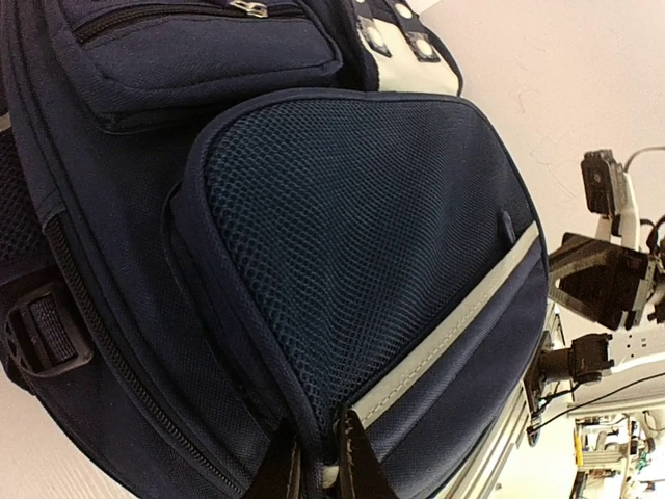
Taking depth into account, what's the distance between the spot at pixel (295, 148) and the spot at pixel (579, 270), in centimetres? around 27 cm
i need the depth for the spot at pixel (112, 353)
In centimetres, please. around 9 cm
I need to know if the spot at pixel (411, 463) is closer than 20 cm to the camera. yes
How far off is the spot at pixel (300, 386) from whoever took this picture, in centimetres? around 8 cm
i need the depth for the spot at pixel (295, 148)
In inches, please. around 4 in
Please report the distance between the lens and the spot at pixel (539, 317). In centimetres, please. around 19 cm
